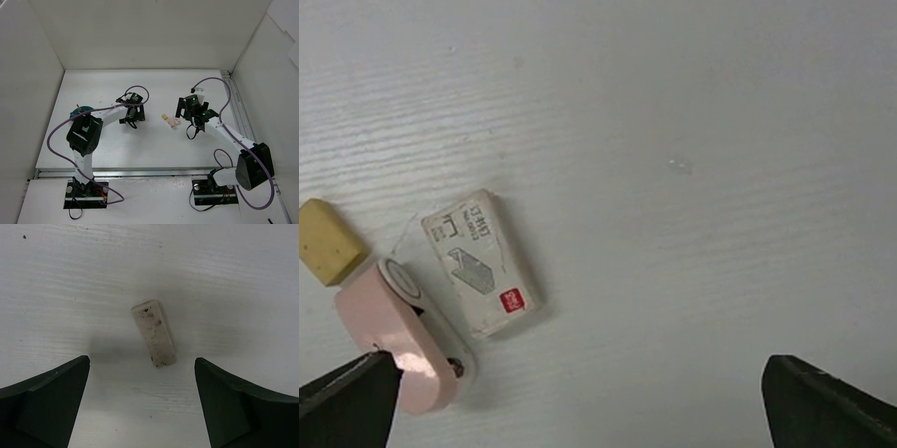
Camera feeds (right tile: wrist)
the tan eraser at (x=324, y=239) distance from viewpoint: 10.1 inches.
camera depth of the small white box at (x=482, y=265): 9.8 inches.
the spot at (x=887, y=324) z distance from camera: 10.0 inches.
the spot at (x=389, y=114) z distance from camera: 10.7 inches.
